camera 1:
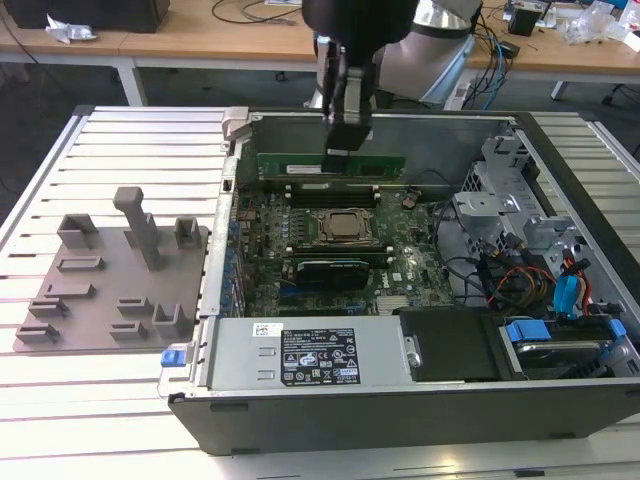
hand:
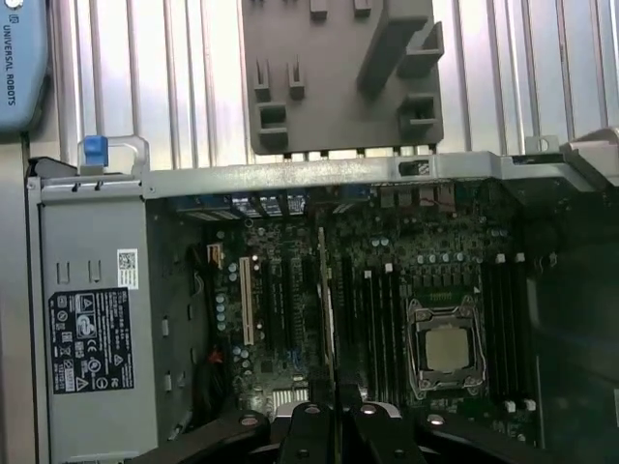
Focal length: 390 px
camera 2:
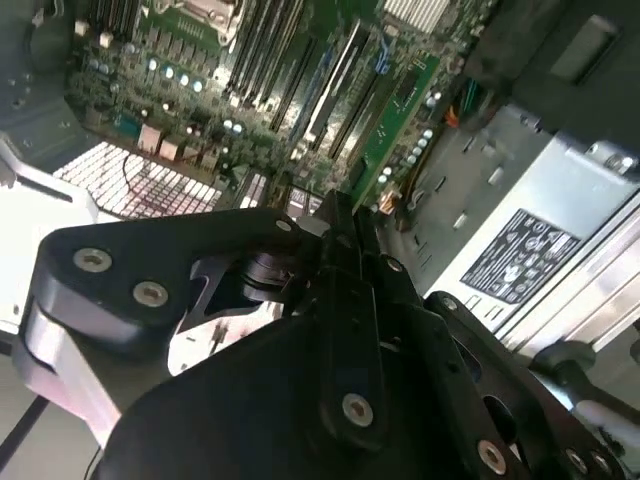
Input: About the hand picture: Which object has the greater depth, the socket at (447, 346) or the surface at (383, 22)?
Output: The socket at (447, 346) is deeper.
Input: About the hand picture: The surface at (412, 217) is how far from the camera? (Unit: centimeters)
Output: Its depth is about 39.0 cm.
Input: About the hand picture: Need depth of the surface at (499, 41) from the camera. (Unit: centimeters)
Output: Maybe 42.3 cm.
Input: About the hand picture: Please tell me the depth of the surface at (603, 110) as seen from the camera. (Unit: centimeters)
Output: 42.3 cm.
